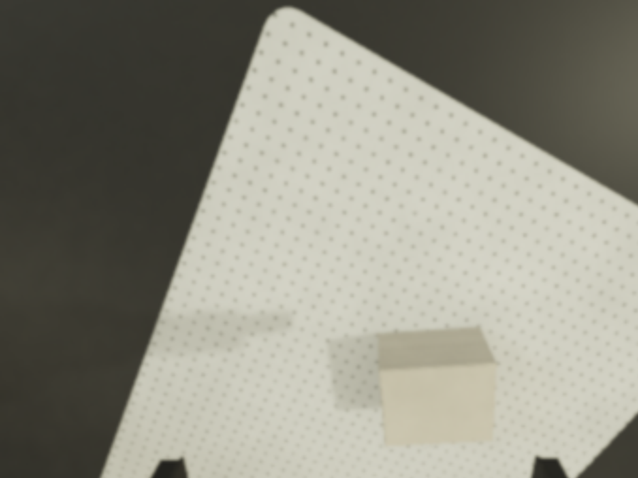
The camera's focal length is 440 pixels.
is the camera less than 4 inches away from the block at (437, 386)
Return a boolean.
false
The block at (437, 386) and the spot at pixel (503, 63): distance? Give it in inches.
6.3 inches
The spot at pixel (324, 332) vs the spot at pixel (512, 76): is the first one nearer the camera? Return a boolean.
false
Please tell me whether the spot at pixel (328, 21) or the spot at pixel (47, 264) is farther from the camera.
the spot at pixel (47, 264)
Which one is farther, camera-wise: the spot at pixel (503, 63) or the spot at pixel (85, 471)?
the spot at pixel (85, 471)
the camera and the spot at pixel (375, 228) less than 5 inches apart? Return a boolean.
false
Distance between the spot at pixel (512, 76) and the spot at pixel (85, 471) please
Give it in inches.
14.3 inches
